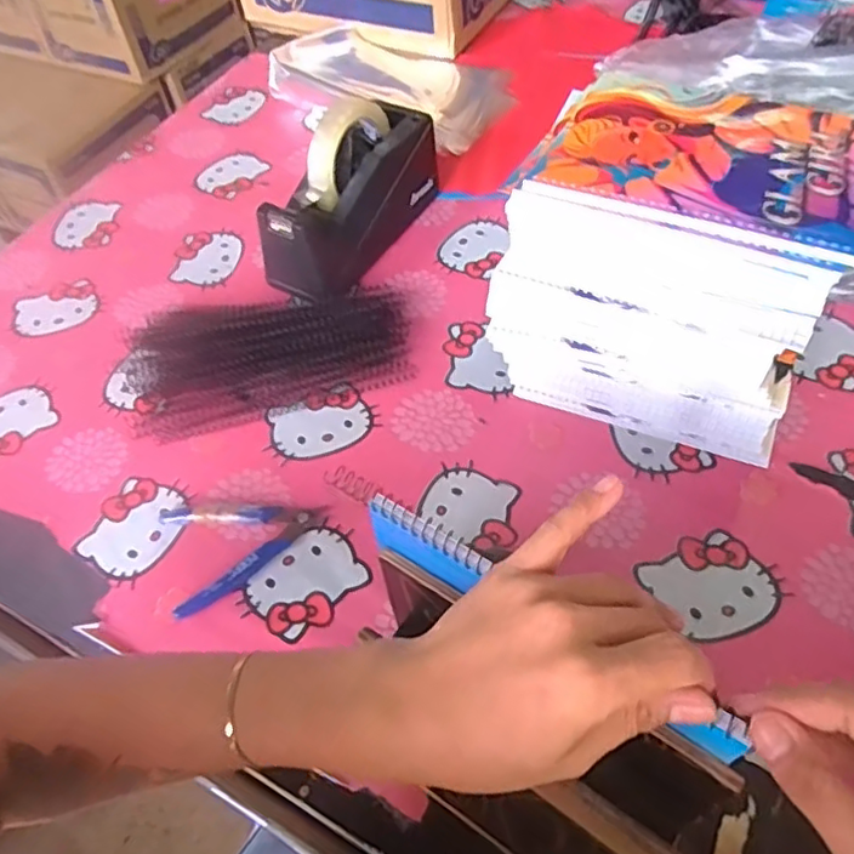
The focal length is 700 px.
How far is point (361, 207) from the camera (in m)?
0.612
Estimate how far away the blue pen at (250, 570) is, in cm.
49.7
